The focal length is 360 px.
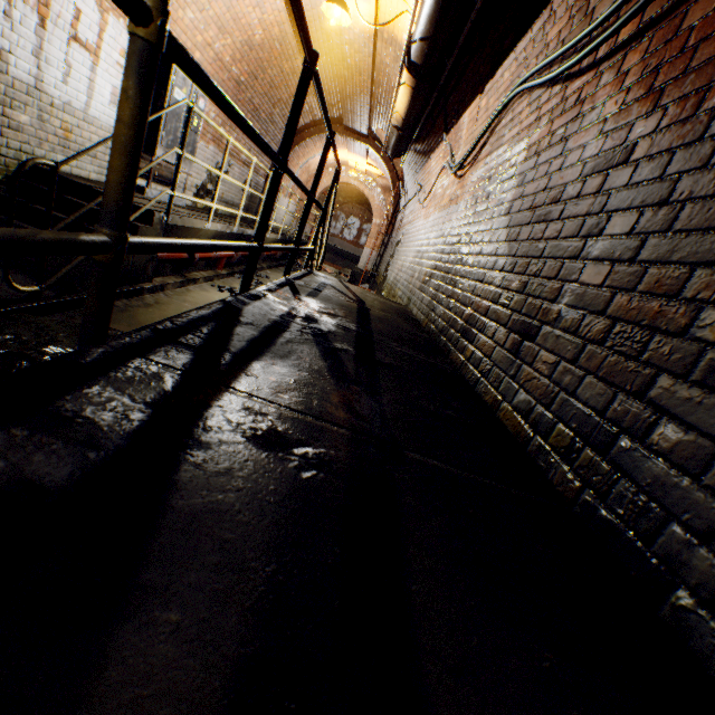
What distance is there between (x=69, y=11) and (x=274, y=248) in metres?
4.03

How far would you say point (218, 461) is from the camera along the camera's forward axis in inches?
26.8

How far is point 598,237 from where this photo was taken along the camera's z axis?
137 cm

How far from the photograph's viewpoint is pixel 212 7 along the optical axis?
5.33 m

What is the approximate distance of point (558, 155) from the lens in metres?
1.93

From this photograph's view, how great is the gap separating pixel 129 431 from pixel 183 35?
7136mm

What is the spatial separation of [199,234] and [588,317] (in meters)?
5.67

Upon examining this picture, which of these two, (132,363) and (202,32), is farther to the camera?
(202,32)

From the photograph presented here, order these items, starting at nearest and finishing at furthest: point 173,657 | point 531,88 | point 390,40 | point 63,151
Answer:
point 173,657
point 531,88
point 63,151
point 390,40

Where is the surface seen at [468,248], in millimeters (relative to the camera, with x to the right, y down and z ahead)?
(925, -906, 2975)

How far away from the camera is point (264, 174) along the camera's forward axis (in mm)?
11414

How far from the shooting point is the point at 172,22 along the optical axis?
503 cm

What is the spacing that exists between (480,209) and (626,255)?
203 centimetres

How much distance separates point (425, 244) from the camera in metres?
5.12

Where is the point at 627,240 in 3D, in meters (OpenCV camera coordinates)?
(0.92, -0.40, 1.21)

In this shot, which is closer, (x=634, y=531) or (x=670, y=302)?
(x=634, y=531)

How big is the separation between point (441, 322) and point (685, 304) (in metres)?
2.07

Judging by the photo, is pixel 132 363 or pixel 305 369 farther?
pixel 305 369

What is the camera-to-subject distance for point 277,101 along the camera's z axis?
891 centimetres

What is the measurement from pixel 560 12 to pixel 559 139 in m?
1.16

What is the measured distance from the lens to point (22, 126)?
374 centimetres

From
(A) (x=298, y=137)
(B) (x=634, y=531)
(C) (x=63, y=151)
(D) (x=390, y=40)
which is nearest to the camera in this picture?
(B) (x=634, y=531)

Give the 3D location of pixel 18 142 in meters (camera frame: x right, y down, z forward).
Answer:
(-3.56, -2.26, 3.75)
